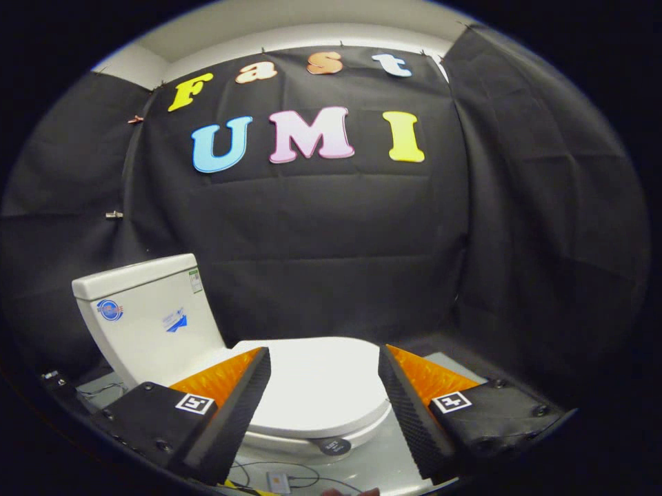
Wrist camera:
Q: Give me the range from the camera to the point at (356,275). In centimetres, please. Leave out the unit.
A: 96
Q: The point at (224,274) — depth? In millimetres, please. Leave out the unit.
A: 952
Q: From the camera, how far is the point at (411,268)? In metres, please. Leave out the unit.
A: 0.95
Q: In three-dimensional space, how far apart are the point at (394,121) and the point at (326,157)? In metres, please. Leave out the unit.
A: 0.39
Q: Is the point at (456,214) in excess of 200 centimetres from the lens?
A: No.
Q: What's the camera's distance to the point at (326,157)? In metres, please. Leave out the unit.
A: 0.86
